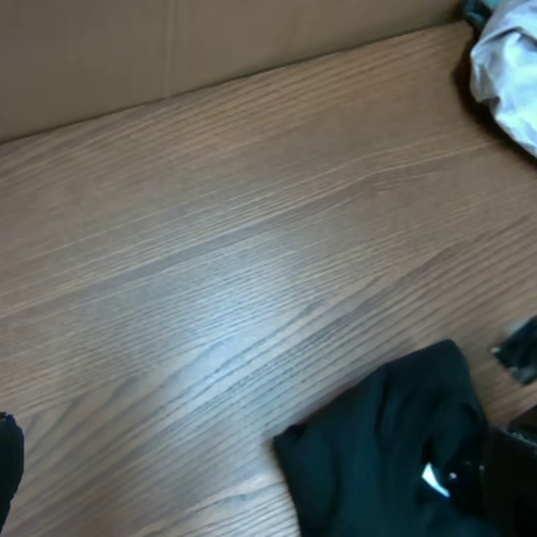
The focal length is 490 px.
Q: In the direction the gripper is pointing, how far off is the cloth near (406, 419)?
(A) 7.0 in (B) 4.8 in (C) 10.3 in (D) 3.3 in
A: (C) 10.3 in
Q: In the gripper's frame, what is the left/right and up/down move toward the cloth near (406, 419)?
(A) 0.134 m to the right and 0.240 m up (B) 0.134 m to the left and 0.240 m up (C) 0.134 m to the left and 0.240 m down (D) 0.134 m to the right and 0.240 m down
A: (D) 0.134 m to the right and 0.240 m down
